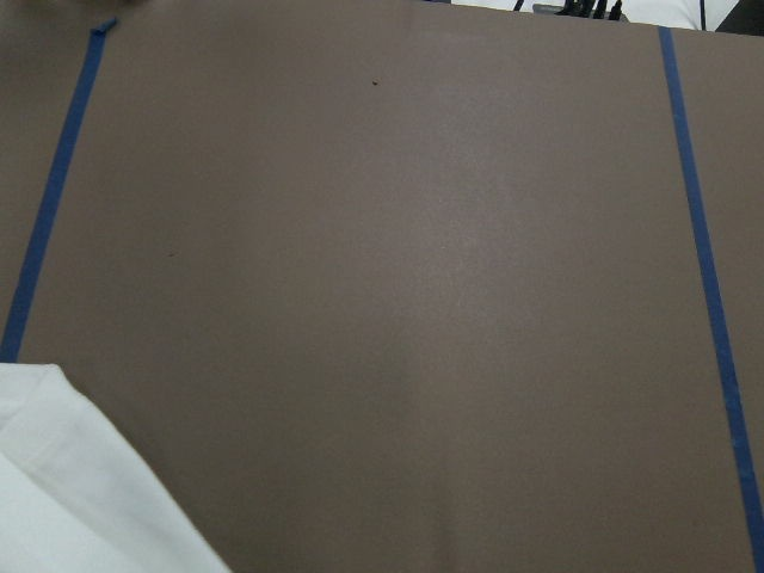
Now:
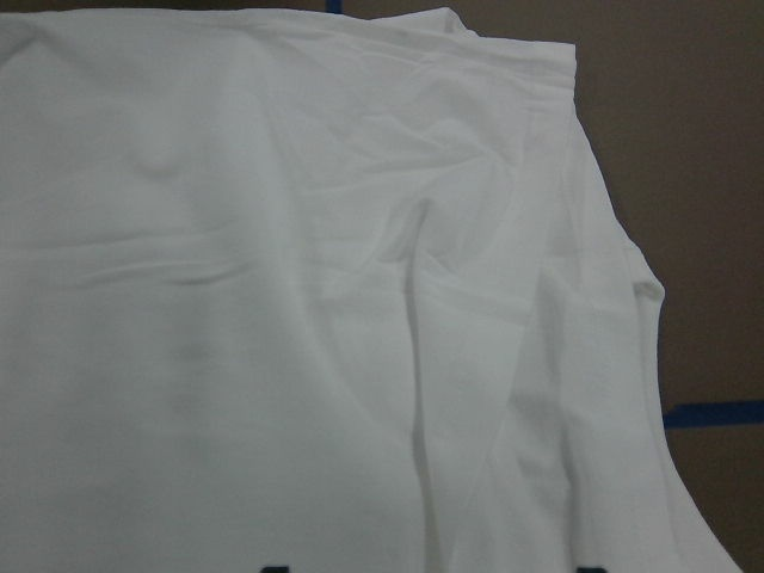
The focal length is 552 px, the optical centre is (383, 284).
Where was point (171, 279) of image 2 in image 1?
out of view
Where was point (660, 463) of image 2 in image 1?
out of view
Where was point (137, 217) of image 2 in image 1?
out of view
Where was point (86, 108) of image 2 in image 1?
out of view
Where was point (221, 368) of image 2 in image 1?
out of view
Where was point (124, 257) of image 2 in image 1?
out of view
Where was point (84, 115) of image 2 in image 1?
out of view
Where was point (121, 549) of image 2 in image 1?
out of view
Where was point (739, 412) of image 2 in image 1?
out of view
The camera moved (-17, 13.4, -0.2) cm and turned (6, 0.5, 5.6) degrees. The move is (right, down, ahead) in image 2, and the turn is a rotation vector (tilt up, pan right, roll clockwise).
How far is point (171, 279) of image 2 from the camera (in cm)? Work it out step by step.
Same point in image 1: out of view, so can't triangulate
Depth: about 24.9 cm
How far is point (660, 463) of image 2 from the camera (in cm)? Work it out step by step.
Same point in image 1: out of view, so can't triangulate
Depth: about 22.0 cm
